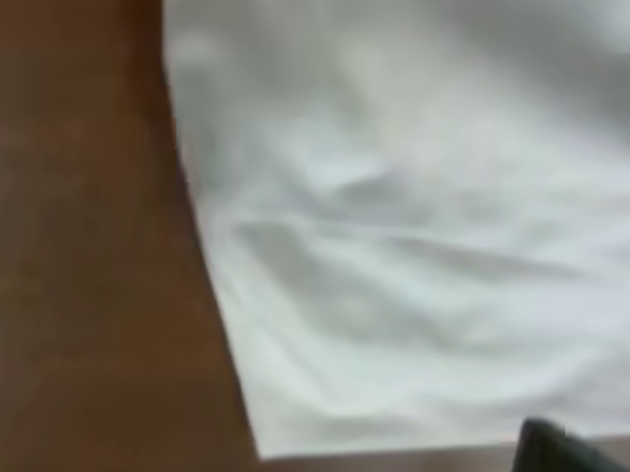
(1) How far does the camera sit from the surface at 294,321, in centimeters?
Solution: about 16.5 cm
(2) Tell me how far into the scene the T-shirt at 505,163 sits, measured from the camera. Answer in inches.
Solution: about 5.8 in
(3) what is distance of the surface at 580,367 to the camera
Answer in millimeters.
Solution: about 190 mm
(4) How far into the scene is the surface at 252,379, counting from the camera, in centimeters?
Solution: about 17.5 cm
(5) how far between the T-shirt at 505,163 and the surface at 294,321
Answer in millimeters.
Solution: about 62 mm
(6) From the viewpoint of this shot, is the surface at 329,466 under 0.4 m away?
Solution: yes
